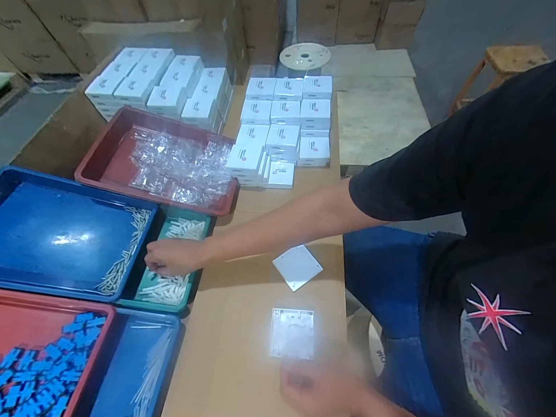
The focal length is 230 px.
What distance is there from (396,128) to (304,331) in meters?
1.700

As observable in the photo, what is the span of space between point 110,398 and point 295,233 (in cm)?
44.7

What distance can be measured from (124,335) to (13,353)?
0.161 meters

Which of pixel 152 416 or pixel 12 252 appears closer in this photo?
pixel 152 416

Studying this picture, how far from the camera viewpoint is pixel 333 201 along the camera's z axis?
0.381 m

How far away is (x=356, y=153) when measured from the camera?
1561 mm

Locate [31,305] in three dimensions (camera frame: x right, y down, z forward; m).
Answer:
(-0.458, 0.180, 0.435)

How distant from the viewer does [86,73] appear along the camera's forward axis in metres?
1.956

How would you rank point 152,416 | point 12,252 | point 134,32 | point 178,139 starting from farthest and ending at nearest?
point 134,32
point 178,139
point 12,252
point 152,416

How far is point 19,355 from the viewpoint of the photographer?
15.89 inches

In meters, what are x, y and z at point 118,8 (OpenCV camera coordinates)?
(-0.785, -0.984, 1.156)

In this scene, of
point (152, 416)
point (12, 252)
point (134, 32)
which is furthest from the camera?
point (134, 32)

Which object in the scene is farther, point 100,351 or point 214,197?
point 214,197

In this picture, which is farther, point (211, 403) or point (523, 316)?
point (211, 403)

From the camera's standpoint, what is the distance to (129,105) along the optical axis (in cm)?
68.3

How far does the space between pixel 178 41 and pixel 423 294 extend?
1.438m

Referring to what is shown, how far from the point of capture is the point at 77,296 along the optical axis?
1.468 feet

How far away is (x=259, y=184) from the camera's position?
67.2cm

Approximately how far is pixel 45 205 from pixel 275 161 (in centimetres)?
55.1

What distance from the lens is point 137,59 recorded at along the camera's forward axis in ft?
2.350

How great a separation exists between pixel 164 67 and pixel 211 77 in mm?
142

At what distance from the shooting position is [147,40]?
113.0 cm

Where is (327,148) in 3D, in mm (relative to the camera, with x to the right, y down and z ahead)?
(146, -176, 688)
